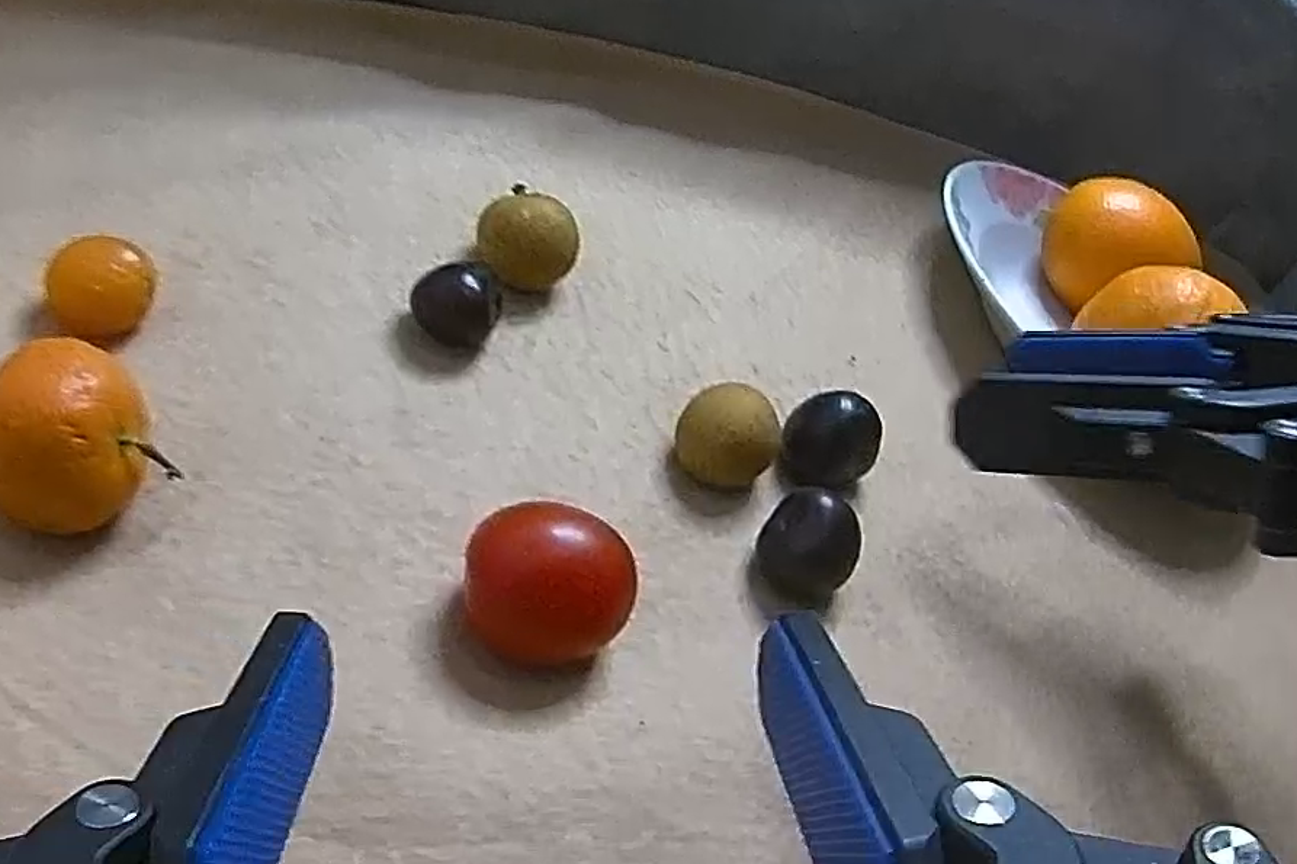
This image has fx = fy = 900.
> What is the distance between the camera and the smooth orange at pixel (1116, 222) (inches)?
around 11.7 in
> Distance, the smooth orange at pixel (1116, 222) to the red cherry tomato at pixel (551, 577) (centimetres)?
around 28.4 cm
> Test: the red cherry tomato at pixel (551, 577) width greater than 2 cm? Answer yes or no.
yes
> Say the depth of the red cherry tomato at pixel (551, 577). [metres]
around 0.157 m
